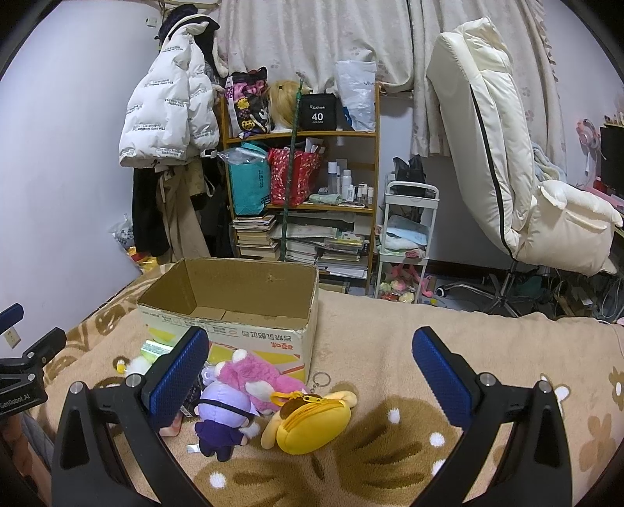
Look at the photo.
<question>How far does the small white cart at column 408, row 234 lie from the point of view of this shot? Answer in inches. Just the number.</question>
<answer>35.5</answer>
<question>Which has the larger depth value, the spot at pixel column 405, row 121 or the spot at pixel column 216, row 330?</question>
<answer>spot at pixel column 405, row 121</answer>
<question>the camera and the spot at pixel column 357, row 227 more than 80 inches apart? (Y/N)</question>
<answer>N.</answer>
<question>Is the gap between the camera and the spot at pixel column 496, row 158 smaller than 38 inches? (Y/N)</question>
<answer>Y.</answer>
